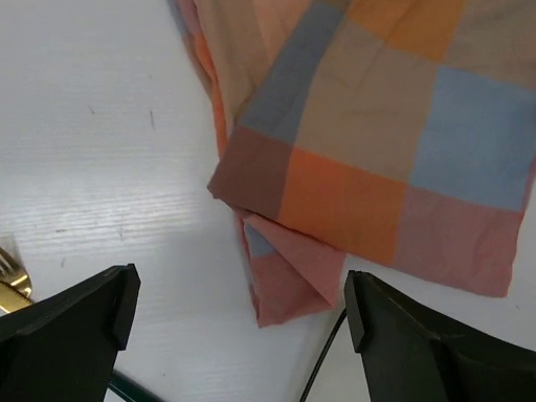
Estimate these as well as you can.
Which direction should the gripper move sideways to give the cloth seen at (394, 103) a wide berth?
left
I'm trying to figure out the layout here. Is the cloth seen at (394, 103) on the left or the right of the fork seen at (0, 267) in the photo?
right
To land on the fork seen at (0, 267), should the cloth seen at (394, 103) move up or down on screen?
down
